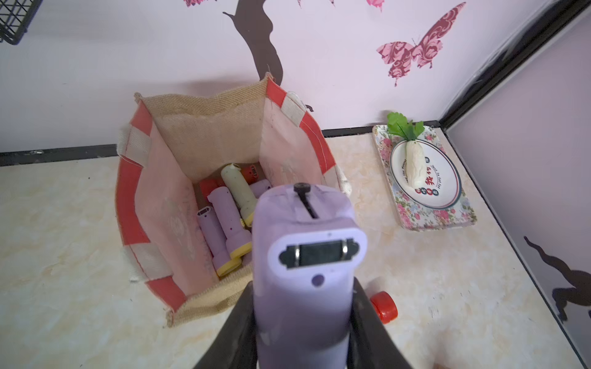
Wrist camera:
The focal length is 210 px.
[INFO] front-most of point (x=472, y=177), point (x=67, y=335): point (x=67, y=335)
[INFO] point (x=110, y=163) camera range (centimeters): 44.0
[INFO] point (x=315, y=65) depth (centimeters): 45.3
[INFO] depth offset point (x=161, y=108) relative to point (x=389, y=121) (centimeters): -33.6
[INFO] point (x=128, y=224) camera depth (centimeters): 19.6
